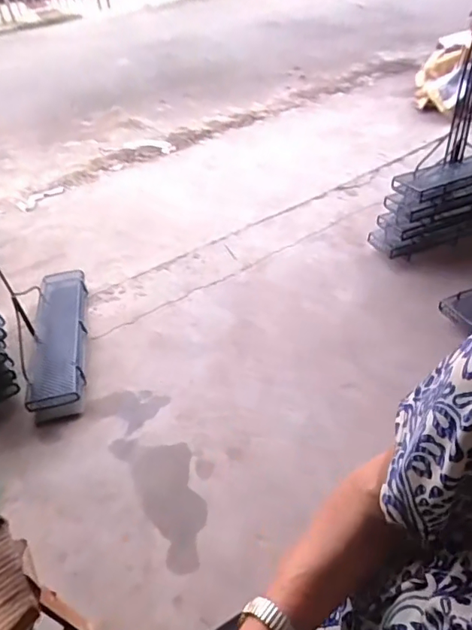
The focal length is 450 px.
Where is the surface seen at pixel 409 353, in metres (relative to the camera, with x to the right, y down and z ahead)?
(0.556, 0.124, 1.447)

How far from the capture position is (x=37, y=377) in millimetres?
1404

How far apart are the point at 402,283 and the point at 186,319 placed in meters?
0.821

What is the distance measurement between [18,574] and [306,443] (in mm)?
900

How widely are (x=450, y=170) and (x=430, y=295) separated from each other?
437mm

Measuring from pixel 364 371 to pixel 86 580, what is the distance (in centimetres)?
93.6

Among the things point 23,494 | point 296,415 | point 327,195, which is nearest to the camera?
point 23,494

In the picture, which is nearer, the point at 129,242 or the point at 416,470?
the point at 416,470

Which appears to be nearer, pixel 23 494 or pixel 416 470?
pixel 416 470

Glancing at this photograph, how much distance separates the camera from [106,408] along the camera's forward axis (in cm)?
134.0

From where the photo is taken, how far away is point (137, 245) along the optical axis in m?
1.898

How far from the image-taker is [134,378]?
1444 mm

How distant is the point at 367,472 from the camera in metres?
0.408

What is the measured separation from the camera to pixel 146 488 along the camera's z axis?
1155 millimetres

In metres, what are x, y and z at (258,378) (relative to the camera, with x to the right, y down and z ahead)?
(0.069, 0.197, 1.396)

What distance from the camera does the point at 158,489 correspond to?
3.773ft

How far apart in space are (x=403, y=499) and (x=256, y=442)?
0.978 metres

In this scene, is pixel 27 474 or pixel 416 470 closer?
pixel 416 470

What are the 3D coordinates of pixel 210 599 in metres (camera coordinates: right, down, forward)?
(-0.055, 0.607, 0.963)

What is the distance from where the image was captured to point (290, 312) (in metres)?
1.581

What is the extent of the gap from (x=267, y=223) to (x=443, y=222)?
2.246 ft

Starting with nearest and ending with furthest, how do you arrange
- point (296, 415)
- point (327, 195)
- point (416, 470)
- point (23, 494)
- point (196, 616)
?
point (416, 470)
point (196, 616)
point (23, 494)
point (296, 415)
point (327, 195)

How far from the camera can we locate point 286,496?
3.744 feet
